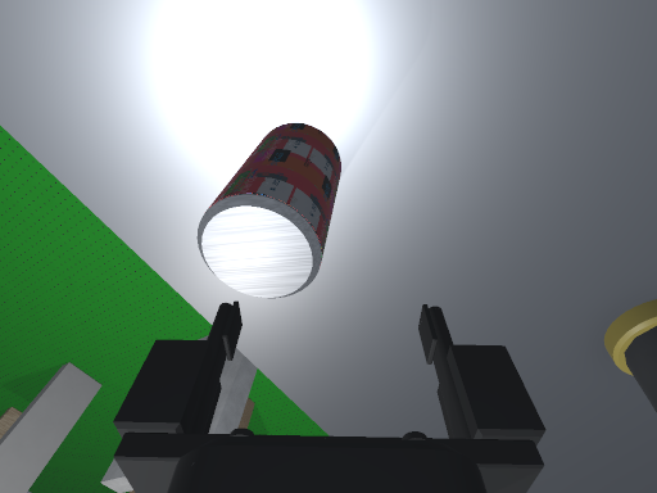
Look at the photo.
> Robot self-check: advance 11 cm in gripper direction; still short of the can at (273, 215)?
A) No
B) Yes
A)
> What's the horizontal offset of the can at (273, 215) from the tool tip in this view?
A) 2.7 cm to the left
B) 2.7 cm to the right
A)
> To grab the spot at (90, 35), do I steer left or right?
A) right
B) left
B)
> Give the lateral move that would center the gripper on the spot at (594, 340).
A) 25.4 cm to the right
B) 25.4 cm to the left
A)
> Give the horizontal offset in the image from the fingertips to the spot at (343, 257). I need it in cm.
1.0 cm to the right
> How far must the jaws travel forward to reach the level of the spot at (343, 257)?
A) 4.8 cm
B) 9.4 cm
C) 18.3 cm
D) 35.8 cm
C)
